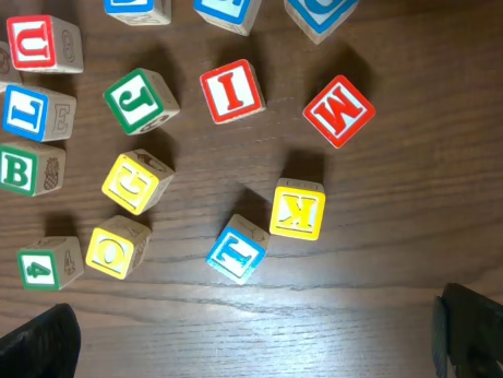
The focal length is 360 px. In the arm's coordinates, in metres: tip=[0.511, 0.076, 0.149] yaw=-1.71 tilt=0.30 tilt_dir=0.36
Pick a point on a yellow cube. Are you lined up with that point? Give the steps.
Yellow cube: pixel (140, 176)
Spot straight below the gripper: (277, 218)
Error right in the picture ≈ -0.087 m
Error up in the picture ≈ 0.024 m
Picture right, in the arm's axes = (cos(yaw), sin(yaw)) = (cos(-1.71), sin(-1.71)) = (-0.139, -0.990)
Picture up, in the arm's axes = (-sin(yaw), cos(yaw)) = (0.990, -0.139)
Move = error right × picture right + error up × picture up = -0.087 × (-0.139, -0.990) + 0.024 × (0.990, -0.139) = (0.036, 0.083) m
New position = tip + move = (0.511, 0.076) + (0.036, 0.083) = (0.547, 0.159) m
Length of the move = √(0.036² + 0.083²) = 0.090 m
Lined up (within 0.02 m)? 0.090 ≥ 0.02, so no
